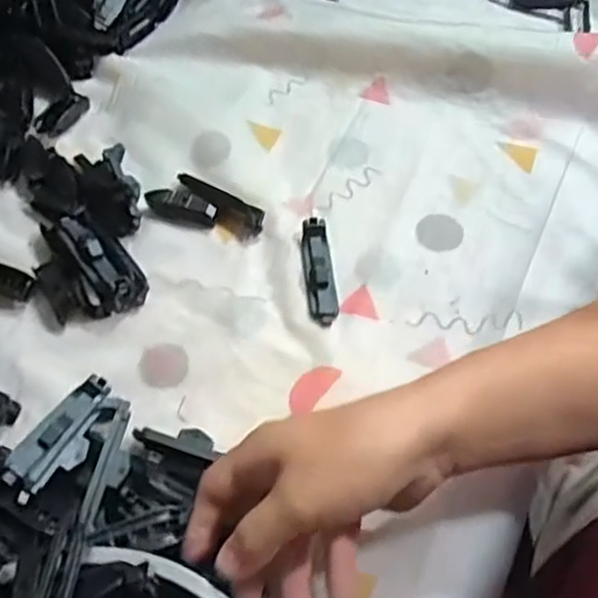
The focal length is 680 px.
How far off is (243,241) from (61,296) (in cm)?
12.5

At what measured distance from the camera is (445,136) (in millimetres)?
499

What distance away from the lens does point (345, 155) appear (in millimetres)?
501

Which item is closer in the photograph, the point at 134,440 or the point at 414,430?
the point at 414,430

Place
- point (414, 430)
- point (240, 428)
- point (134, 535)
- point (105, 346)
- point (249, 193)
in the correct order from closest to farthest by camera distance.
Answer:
point (414, 430) < point (134, 535) < point (240, 428) < point (105, 346) < point (249, 193)

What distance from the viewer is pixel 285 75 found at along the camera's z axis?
543 mm

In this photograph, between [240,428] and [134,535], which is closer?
[134,535]

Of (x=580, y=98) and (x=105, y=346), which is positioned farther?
(x=580, y=98)

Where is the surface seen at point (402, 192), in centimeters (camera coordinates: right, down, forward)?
(7.4, -7.6, 47.8)

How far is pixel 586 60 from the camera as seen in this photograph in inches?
19.04

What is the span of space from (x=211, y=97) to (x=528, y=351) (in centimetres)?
33.3

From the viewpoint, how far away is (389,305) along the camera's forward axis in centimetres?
43.4

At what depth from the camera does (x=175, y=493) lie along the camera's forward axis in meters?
0.36

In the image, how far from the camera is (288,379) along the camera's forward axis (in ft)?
1.36

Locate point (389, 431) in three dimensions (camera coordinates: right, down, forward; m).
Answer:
(0.039, 0.057, 0.293)

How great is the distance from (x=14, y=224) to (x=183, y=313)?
0.483ft

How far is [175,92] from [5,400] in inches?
10.48

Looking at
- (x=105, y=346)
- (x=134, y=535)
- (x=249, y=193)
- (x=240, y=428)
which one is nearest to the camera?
(x=134, y=535)

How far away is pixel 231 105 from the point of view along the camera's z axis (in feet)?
1.72

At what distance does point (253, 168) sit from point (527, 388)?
0.878ft

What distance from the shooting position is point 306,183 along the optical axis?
0.49m

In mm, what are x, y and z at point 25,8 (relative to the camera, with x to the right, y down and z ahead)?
(-223, -236, 547)

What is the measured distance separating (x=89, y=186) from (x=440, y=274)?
24.7 centimetres
